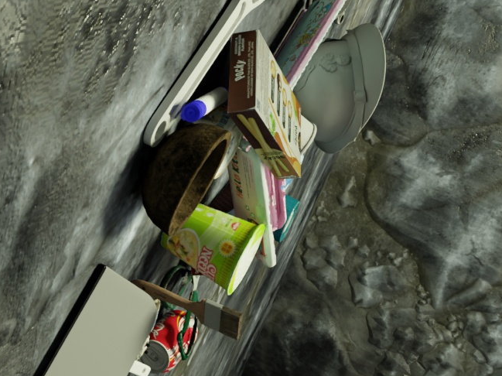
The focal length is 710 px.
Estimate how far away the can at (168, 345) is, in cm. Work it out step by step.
Endpoints: (184, 309), (154, 373)
Physical size ≈ 10.5 cm
Size in pixels = √((184 − 154)² + (373 − 309)²) = 71 px
Depth = focal length × physical size ÷ size in pixels = 710 × 10.5 ÷ 71 = 105.0 cm
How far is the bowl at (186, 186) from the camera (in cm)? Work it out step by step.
Endpoints: (215, 125), (162, 232)
Physical size ≈ 12.0 cm
Size in pixels = √((215 − 162)² + (232 − 125)²) = 119 px
Depth = focal length × physical size ÷ size in pixels = 710 × 12.0 ÷ 119 = 71.6 cm
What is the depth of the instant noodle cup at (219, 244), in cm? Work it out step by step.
Endpoints: (162, 233), (239, 284)
Physical size ≈ 11.7 cm
Size in pixels = √((239 − 162)² + (284 − 233)²) = 92 px
Depth = focal length × physical size ÷ size in pixels = 710 × 11.7 ÷ 92 = 90.3 cm
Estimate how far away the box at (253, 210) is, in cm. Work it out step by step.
Endpoints: (256, 153), (264, 263)
Physical size ≈ 14.7 cm
Size in pixels = √((264 − 256)² + (263 − 153)²) = 110 px
Depth = focal length × physical size ÷ size in pixels = 710 × 14.7 ÷ 110 = 94.9 cm
